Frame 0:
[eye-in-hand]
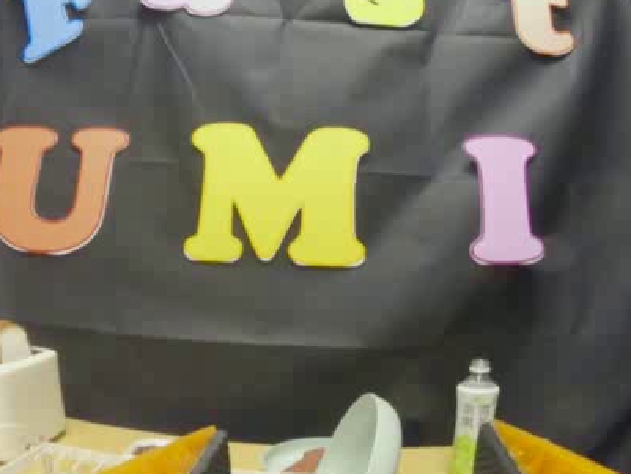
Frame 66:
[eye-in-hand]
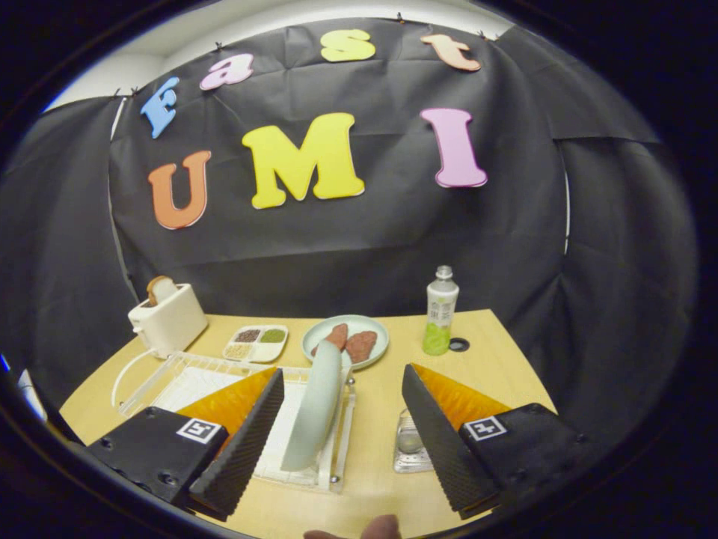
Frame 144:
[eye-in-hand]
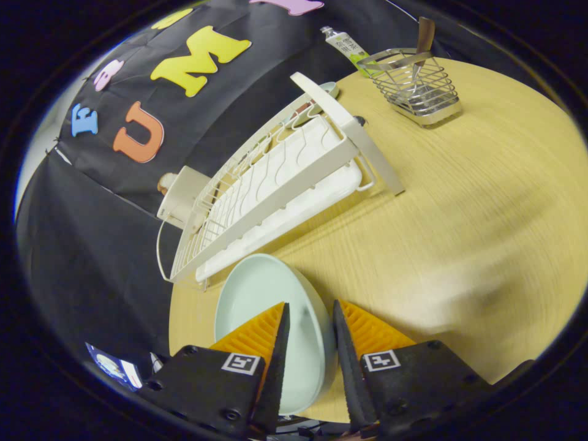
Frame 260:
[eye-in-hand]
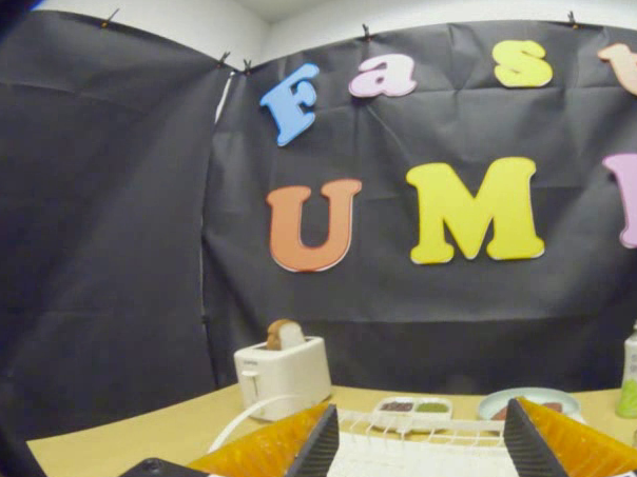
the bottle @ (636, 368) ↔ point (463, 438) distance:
33 cm.
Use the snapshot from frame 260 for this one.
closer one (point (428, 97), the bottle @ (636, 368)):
The bottle @ (636, 368).
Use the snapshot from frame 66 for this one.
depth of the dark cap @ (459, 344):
49 cm.
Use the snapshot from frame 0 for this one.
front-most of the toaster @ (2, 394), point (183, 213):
The toaster @ (2, 394).
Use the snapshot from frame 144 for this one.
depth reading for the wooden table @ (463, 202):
11 cm.
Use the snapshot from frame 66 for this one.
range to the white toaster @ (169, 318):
46 cm.
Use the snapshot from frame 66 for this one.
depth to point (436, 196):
65 cm.
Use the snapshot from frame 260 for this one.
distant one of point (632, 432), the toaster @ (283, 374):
The toaster @ (283, 374).
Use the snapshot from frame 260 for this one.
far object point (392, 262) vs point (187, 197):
Point (187, 197).
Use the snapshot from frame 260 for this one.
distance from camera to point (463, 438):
40 cm.
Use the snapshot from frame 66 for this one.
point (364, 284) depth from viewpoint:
75 cm.
